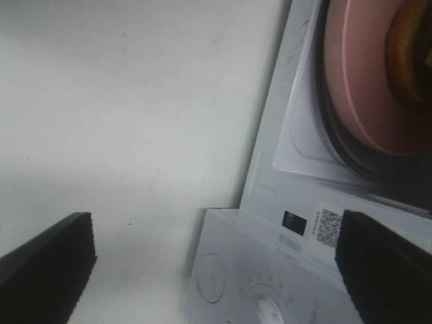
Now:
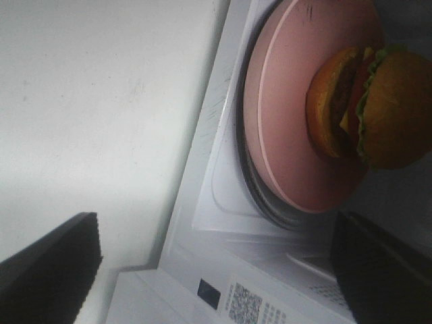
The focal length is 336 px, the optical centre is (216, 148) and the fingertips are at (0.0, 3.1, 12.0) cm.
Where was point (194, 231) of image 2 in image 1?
[275, 171]
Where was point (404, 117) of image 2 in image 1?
out of view
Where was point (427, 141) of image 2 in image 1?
out of view
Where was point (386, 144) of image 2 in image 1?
out of view
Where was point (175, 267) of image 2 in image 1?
[258, 204]
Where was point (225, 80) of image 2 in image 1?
[303, 23]
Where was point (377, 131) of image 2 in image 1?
out of view
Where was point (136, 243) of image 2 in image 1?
[219, 186]
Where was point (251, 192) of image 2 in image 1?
[329, 137]
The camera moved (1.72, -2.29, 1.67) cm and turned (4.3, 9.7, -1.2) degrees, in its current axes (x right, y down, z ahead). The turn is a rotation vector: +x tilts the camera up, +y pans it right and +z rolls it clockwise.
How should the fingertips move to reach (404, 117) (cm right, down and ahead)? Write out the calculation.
In image 1: out of view, so can't triangulate
Depth by eye ≈ 26.3 cm
Right of the camera = (x - centre x) × depth / focal length = (404 - 216) × 26.3 / 336 = 14.7 cm
Down from the camera = (y - centre y) × depth / focal length = (117 - 148) × 26.3 / 336 = -2.4 cm
From the fingertips = (right, down, depth) - fingertips = (14.7, -2.4, 26.3) - (0.0, 3.1, 12.0) = (14.7, -5.5, 14.3) cm
Is that point where the fingertips would close? no
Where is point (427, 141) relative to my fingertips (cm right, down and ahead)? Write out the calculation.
In image 1: out of view, so can't triangulate
Depth by eye ≈ 27.0 cm
Right of the camera ≈ 16.8 cm
Down from the camera ≈ -0.6 cm
From the fingertips = (right, down, depth) - fingertips = (16.8, -0.6, 27.0) - (0.0, 3.1, 12.0) = (16.8, -3.7, 15.0) cm
Is that point where the fingertips would close? no
